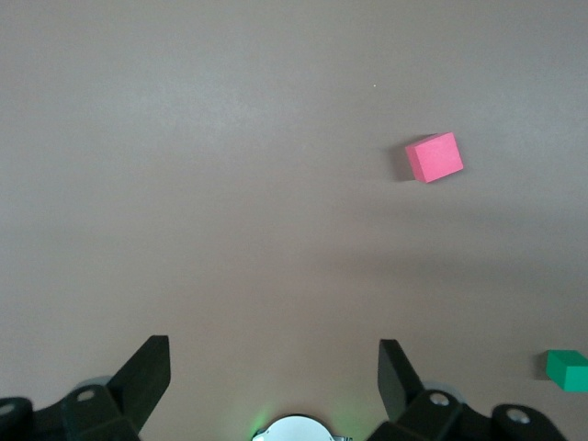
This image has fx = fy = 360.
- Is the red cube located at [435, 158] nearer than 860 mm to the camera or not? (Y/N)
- Y
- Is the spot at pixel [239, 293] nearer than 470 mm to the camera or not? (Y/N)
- N
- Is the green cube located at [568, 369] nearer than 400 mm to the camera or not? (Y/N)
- N
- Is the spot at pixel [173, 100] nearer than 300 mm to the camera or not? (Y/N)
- N
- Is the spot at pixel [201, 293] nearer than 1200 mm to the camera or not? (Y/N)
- Y
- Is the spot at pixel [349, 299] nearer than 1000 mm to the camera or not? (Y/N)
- Y
